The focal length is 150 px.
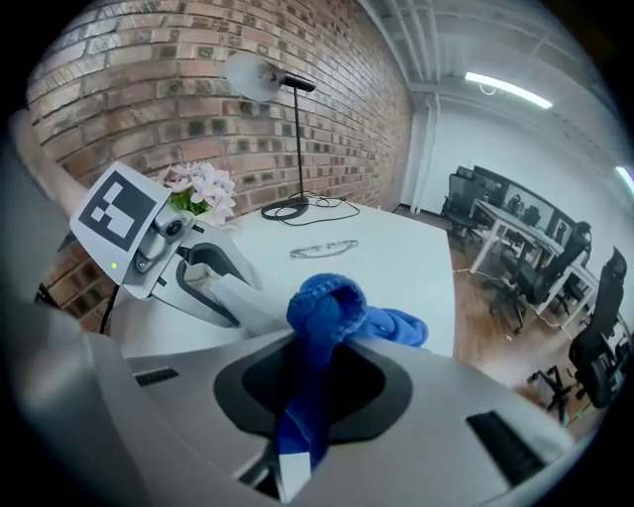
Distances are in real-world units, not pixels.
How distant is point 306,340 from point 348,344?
0.03 metres

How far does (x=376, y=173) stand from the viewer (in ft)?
4.51

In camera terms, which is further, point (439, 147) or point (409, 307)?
point (439, 147)

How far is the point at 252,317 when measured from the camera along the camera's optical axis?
13.1cm

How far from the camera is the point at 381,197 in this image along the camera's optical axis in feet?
5.83

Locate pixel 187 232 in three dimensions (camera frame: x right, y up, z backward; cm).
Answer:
(-14.0, 2.1, -13.3)

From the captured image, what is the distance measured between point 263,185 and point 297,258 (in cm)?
37.5

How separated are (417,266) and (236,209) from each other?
0.54 m

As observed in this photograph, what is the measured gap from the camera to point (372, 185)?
54.41 inches

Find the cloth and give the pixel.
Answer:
(323, 318)

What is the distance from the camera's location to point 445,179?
2.25 m

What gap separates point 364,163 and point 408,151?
8.102 ft

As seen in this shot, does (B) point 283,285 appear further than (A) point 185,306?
Yes

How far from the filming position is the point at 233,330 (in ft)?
0.52

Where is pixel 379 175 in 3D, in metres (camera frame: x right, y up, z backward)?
(0.705, 0.834, -1.458)

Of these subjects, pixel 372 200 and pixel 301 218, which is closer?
pixel 301 218

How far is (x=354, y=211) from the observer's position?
0.52m

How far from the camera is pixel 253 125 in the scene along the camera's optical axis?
1.231 feet
